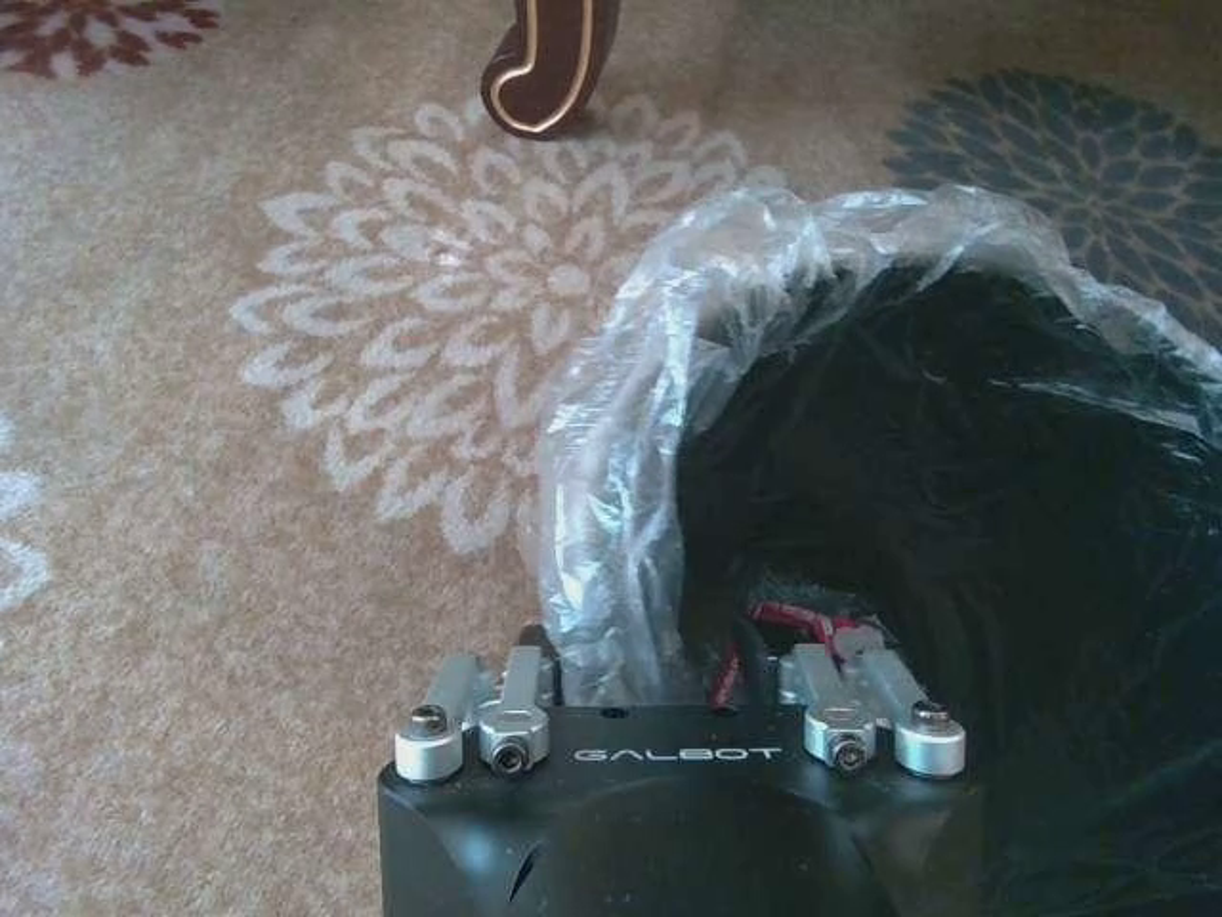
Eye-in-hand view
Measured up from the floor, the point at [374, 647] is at 0.000 m.
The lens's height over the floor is 0.424 m.
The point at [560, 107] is 0.033 m above the floor.
